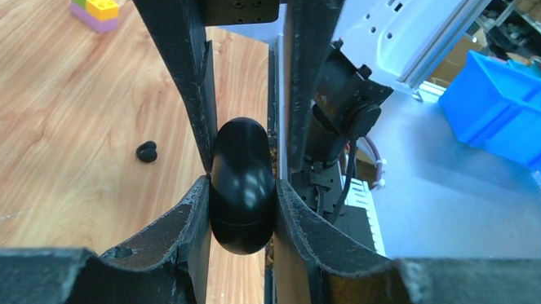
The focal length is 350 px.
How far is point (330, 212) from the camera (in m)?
0.411
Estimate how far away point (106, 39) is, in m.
0.508
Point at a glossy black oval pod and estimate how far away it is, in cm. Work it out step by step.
Pixel: (242, 181)
Opposite edges: (210, 185), (274, 185)
Size in the image = 274 - 210 = 64 px
Real size ≈ 2.3 cm
Distance from the camera = focal length · real size / size in the image = 350 · 2.3 / 64 = 12.6 cm
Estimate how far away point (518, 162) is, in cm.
66.2
